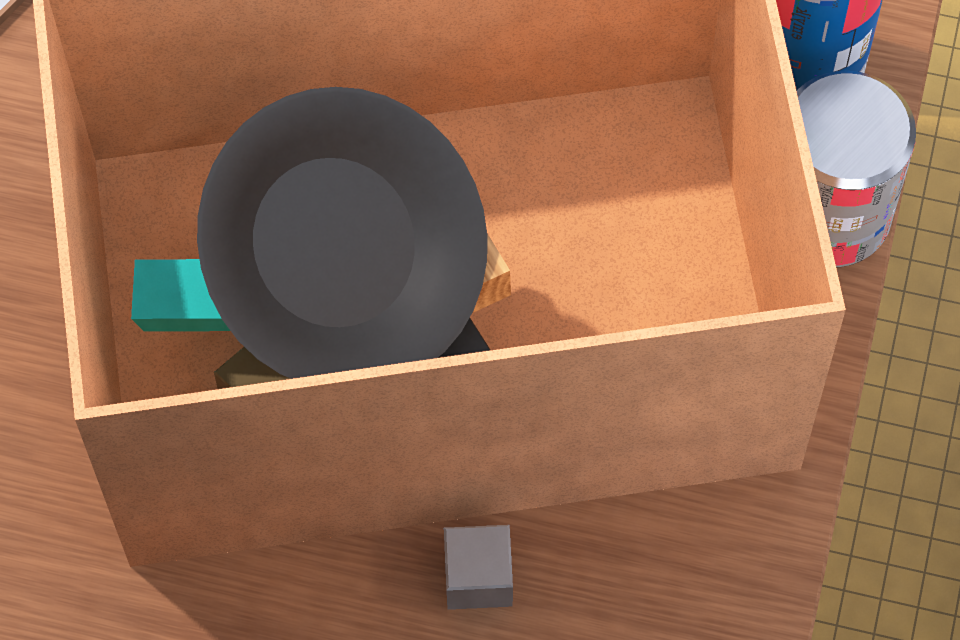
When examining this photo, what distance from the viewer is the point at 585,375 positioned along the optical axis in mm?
1386

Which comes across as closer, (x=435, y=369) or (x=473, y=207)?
(x=435, y=369)

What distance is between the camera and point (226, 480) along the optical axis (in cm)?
144.3

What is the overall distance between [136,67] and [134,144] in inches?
3.56

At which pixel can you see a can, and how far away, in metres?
(857, 156), 1.518 metres

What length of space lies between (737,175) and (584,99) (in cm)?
11.1

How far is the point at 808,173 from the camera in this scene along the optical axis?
139.1 cm

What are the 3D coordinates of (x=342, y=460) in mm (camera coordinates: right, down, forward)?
(-72, 73, 1442)

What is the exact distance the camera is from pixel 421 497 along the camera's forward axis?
1510 millimetres

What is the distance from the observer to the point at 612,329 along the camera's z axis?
1594mm

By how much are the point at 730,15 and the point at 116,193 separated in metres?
0.376

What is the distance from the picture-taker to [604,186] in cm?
163.1

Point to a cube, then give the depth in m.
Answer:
[478, 567], 1.501 m

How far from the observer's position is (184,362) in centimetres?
158.7

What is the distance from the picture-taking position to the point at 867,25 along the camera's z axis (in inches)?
61.38

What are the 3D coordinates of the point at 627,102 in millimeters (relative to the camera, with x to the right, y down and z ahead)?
(88, -130, 1654)

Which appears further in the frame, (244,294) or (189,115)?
(189,115)

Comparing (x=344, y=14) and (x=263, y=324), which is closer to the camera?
(x=263, y=324)

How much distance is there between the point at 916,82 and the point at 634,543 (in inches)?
13.41
